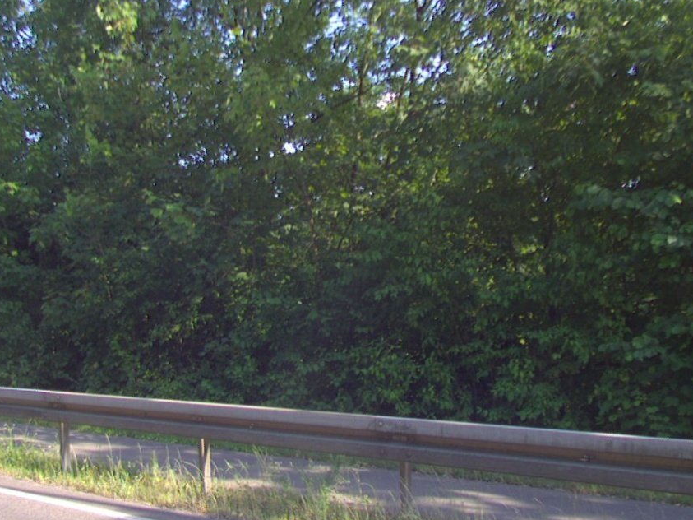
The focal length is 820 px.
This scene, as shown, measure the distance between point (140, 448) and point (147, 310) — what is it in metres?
3.03

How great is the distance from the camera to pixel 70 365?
13.8 metres

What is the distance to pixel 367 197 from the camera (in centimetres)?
1145

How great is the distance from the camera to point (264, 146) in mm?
11800

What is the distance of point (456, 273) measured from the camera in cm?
921

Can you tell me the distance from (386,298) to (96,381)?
5409 mm

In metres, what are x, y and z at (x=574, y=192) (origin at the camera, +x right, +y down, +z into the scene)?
(2.58, -0.73, 10.13)

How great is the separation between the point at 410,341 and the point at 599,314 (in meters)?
2.80

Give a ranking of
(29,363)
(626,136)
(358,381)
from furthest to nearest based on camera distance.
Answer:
(29,363) → (358,381) → (626,136)

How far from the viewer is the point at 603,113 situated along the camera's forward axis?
9378 mm

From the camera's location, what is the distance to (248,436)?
6590 mm

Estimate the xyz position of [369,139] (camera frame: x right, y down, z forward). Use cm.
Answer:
(31, -180, 1305)

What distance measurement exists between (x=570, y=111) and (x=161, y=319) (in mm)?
7456

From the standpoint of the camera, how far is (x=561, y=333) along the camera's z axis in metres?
8.65

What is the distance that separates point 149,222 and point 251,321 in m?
2.65

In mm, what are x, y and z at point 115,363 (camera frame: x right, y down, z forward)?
(-4154, 1800, 14280)

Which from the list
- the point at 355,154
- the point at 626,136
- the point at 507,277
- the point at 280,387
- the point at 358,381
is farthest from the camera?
the point at 355,154

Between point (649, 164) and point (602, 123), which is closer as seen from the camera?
point (649, 164)

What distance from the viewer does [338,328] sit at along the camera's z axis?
1071 centimetres

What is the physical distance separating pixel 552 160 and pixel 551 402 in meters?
2.39

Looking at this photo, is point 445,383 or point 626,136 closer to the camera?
point 626,136

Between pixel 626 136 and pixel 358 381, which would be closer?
pixel 626 136

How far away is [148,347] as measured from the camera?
40.7ft
